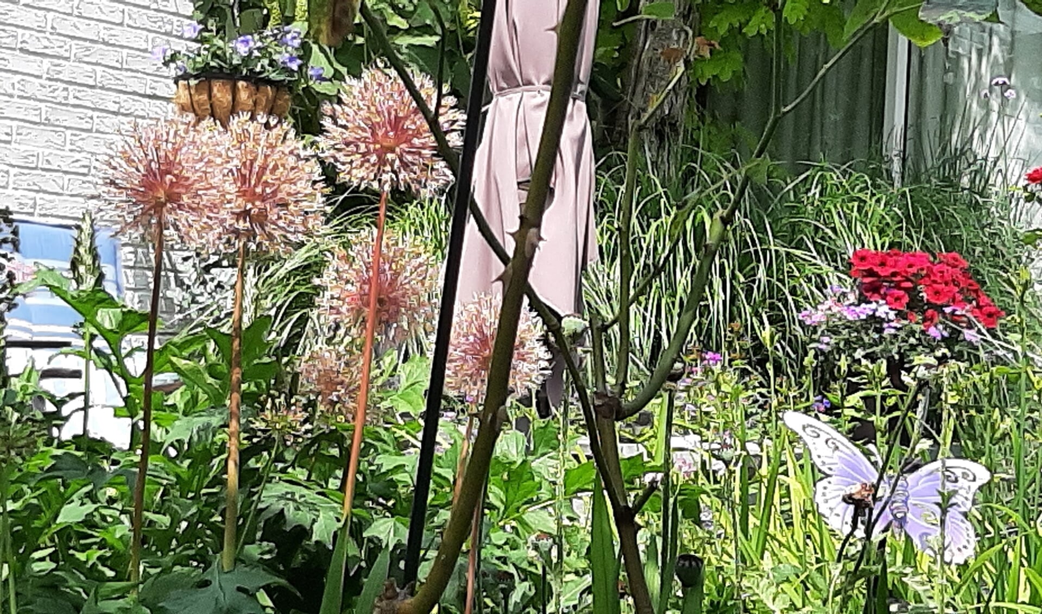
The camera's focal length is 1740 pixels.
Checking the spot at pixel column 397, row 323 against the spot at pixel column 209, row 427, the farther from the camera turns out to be the spot at pixel column 209, row 427.
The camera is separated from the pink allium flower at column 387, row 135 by 1.6 metres.
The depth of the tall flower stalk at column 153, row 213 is 1.7 metres.
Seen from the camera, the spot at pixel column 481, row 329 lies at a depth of 1.7 metres.
